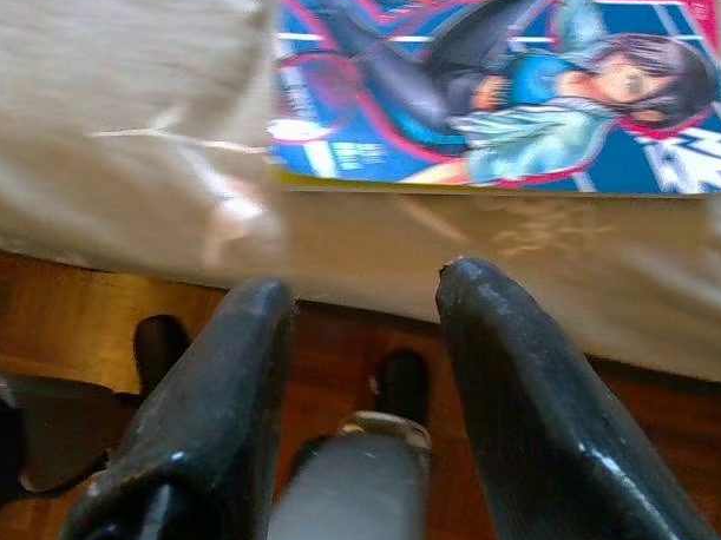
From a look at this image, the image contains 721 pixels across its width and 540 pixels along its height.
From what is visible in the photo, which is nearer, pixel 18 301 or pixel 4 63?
pixel 4 63

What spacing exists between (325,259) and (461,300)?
6.53 inches

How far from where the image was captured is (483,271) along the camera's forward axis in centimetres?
8.8

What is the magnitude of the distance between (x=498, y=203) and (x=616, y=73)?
0.08 metres

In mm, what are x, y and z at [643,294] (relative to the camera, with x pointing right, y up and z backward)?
(141, -12, -237)

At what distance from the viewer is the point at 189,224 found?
252mm

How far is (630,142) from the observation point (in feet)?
0.70

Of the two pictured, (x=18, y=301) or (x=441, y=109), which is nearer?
(x=441, y=109)

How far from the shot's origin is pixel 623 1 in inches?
8.47

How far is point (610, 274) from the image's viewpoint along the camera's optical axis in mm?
235

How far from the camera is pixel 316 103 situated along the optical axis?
217mm

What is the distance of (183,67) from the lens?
0.766 feet

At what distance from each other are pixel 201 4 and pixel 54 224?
14.9 centimetres

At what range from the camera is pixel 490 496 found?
0.07m

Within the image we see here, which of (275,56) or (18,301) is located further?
(18,301)

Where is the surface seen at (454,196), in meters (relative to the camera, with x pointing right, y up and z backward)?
(0.045, 0.036, -0.229)

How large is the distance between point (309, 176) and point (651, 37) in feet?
0.55

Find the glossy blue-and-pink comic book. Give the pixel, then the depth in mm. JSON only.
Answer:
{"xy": [498, 84], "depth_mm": 216}
